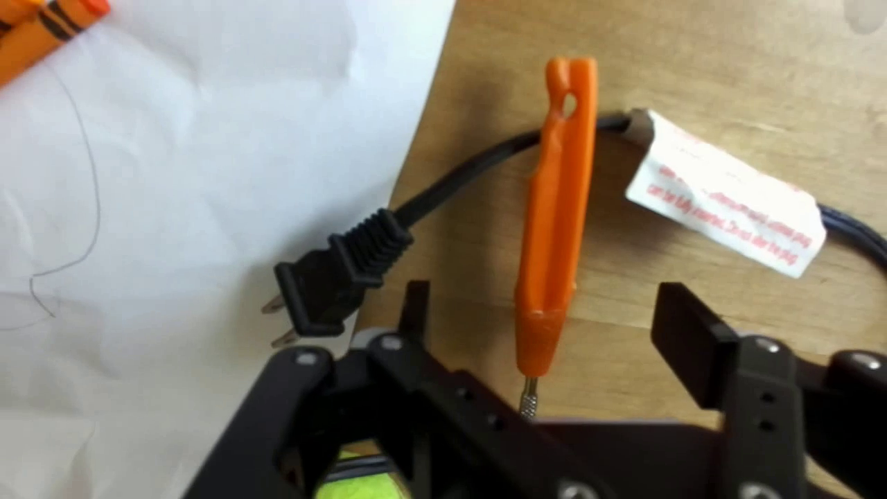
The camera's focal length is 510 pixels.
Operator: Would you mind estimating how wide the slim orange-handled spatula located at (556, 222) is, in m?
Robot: About 0.017 m.
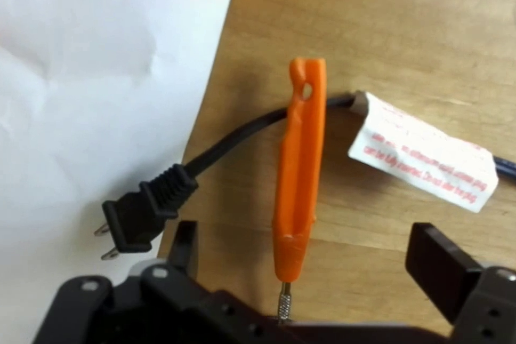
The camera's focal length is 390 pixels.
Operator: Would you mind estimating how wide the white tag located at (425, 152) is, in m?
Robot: About 0.025 m.
